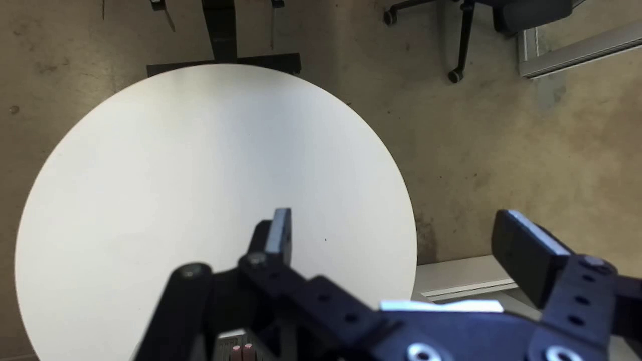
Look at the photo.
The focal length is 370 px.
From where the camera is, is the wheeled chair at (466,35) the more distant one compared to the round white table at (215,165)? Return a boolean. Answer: True
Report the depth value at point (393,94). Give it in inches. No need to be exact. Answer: About 66 in.
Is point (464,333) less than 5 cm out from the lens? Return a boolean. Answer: False
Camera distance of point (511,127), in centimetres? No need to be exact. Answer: About 180 cm.
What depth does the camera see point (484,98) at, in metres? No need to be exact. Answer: About 1.77 m.
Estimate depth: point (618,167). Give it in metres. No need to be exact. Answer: About 1.93 m.
